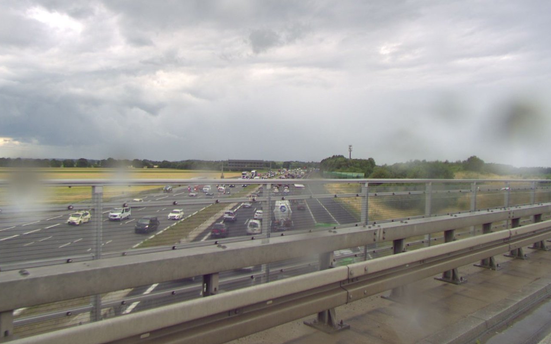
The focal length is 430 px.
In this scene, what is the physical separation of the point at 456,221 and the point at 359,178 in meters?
1.28

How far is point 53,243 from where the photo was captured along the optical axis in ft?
147

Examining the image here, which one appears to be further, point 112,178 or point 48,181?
point 112,178

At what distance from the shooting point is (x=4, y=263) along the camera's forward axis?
3485cm

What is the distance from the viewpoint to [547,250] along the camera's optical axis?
8.30 meters

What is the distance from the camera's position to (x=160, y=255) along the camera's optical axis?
36.6 m

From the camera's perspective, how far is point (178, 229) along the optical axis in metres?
53.3

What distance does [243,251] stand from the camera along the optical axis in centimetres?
3781

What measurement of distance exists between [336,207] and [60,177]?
11.9 feet

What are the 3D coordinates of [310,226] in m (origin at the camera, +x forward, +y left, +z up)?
(5.40, -0.42, -0.65)

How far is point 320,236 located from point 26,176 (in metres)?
39.5

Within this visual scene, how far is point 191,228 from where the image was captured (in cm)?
5350

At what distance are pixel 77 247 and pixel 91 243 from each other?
287cm

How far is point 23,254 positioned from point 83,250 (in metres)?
5.66

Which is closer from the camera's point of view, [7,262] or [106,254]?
[7,262]

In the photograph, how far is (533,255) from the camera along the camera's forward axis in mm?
7738

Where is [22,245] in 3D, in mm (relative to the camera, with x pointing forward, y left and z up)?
(42683, 26838, -7516)

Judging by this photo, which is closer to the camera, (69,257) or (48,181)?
(48,181)

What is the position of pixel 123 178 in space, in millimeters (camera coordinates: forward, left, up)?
(3509, 1290, -49)

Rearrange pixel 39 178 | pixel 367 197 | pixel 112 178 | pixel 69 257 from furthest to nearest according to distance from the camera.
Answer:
pixel 69 257 > pixel 367 197 > pixel 112 178 > pixel 39 178

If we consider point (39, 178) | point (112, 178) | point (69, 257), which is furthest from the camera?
point (69, 257)

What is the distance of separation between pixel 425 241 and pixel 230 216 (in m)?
58.3

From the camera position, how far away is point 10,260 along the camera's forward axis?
118 ft
